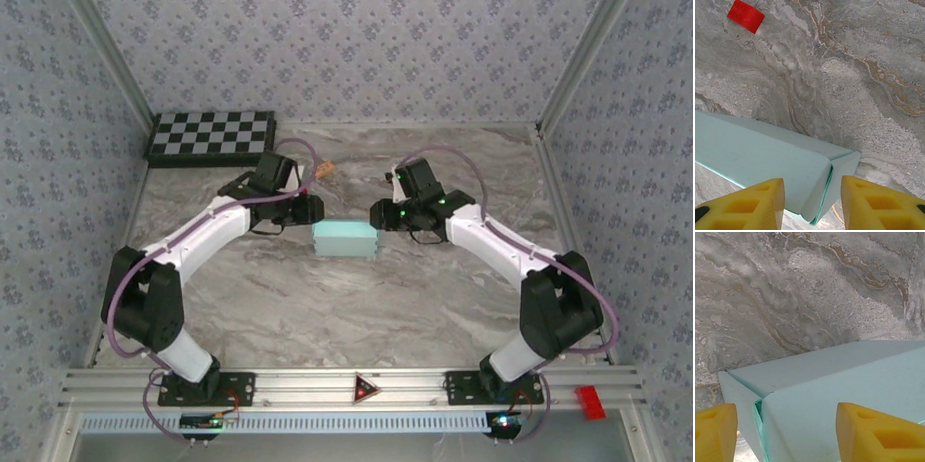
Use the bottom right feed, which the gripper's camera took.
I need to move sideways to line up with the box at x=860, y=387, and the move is 0.041 meters to the right.
